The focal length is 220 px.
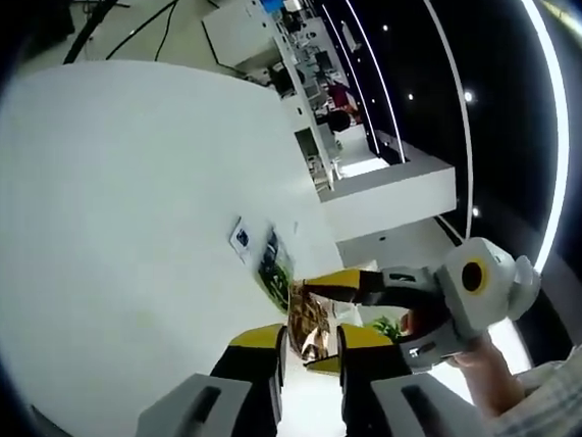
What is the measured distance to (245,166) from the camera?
1.334 feet

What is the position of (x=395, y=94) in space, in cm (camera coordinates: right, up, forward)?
(213.7, 265.1, 359.9)

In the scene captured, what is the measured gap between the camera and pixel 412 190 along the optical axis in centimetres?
257.2

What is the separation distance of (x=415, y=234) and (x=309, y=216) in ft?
10.813

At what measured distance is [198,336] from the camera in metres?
0.181

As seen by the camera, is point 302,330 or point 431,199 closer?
point 302,330

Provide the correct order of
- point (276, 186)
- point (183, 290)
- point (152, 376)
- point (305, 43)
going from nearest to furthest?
point (152, 376) → point (183, 290) → point (276, 186) → point (305, 43)

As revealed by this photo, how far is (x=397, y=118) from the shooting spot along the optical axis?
4.054 m

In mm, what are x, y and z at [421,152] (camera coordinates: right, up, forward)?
(2535, 1333, 3543)

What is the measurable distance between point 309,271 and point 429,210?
2.835 m

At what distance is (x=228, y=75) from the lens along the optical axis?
2.149m

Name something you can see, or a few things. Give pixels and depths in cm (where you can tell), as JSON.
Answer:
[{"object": "checked sleeve", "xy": [557, 405]}, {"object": "green packet", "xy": [275, 271], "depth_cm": 39.8}, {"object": "gold box", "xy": [306, 316], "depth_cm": 14.8}, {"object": "small printed tag card", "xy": [241, 239], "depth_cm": 32.3}, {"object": "white table", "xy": [126, 224], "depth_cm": 14.6}]

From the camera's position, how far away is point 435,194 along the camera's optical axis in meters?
2.530

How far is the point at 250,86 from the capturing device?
1.845 ft

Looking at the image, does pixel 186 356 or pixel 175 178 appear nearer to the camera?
pixel 186 356

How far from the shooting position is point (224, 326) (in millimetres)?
224

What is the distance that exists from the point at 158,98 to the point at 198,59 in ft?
6.904

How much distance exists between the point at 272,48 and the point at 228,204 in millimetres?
2587
